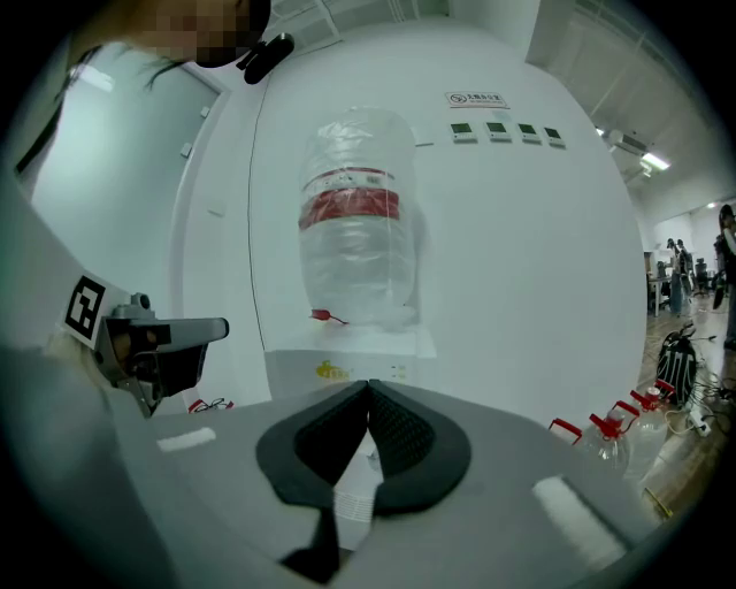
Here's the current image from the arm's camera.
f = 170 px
The point at [268, 251]: more than 30 cm from the lens or not? Answer in JSON.
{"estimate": true}
Is the point at [506, 398] more remote from the camera than the point at [262, 392]? Answer in JSON.
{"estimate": false}
Estimate the real-world distance between the point at [297, 293] and the point at [268, 251]. Use cm. Answer in JSON.
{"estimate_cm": 23.2}
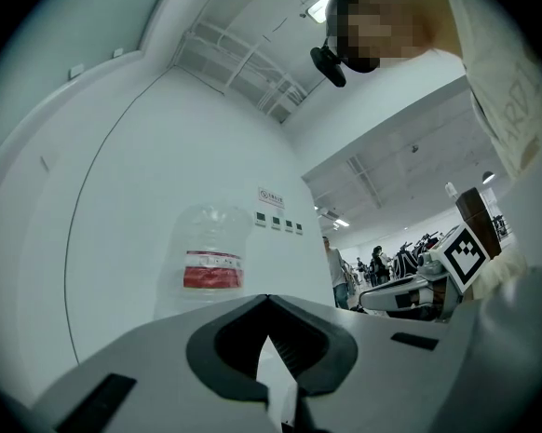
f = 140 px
The point at [193, 255]: more than 64 cm from the lens or not? Answer in JSON.
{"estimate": false}
Is the point at [352, 242] more remote from the camera than the point at [318, 263]? Answer in JSON.
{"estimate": true}
Estimate the real-world distance between the point at [144, 219] and the point at [193, 255]. Use cm. Answer in JSON.
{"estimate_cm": 34.0}
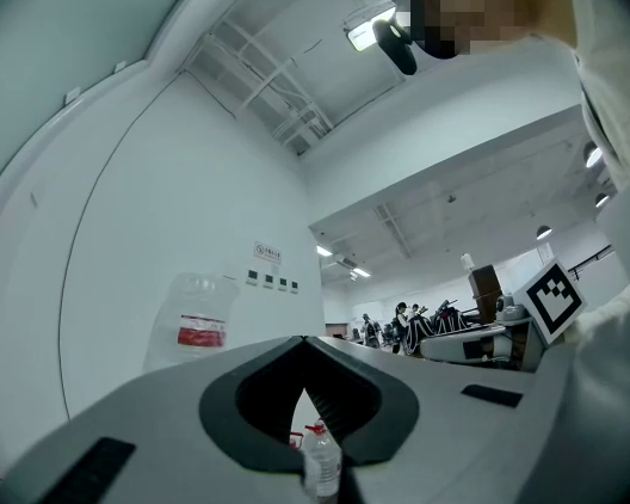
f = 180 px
The point at [227, 358]: more than 3 cm from the lens or not? Answer in JSON.
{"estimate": true}
Is the point at [323, 160] more remote from the camera than the point at [280, 284]? Answer in JSON.
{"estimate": true}
Estimate the real-world distance between the point at [335, 164] and the point at [227, 358]. Use cm. Answer in JSON.
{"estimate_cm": 222.5}
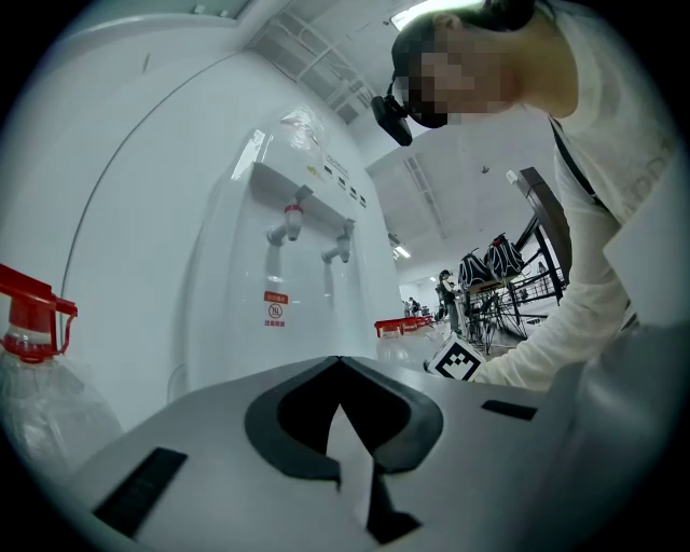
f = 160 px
The point at [219, 292]: more than 30 cm from the lens or not? Answer in JSON.
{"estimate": false}
Is the point at [215, 301] more remote from the camera than the point at [479, 223]? Answer in JSON.
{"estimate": false}
Estimate the real-world distance between the point at [228, 318] and the point at [479, 223]. Use cm. Answer in JSON.
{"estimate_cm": 695.1}
